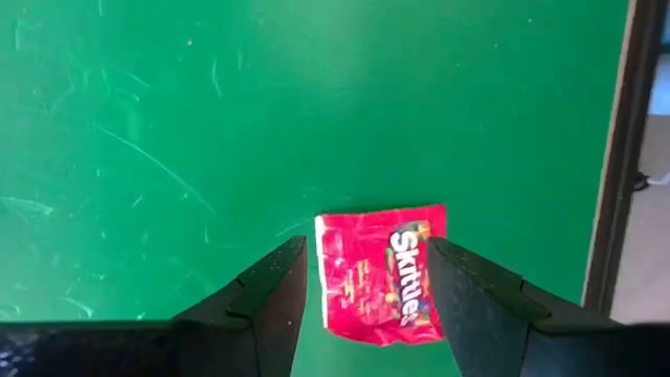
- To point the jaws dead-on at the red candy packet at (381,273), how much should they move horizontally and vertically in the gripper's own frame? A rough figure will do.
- right by 1 inch; down by 2 inches
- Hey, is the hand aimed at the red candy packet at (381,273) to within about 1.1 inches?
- no
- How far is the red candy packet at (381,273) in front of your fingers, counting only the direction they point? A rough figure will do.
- 3 inches
